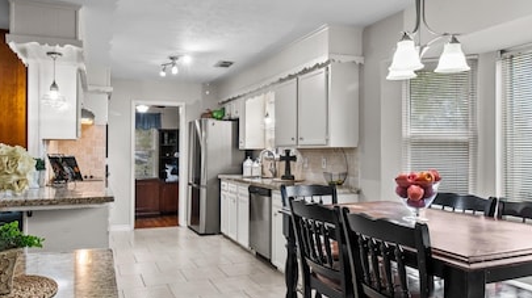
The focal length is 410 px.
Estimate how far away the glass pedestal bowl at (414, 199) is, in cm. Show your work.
Edge pixels: (395, 190), (437, 190)
Actual size ≈ 22.8 cm
Size in pixels = 437 - 395 = 42 px
Distance from the camera = focal length * actual size / size in pixels = 410 * 22.8 / 42 = 222.6 cm
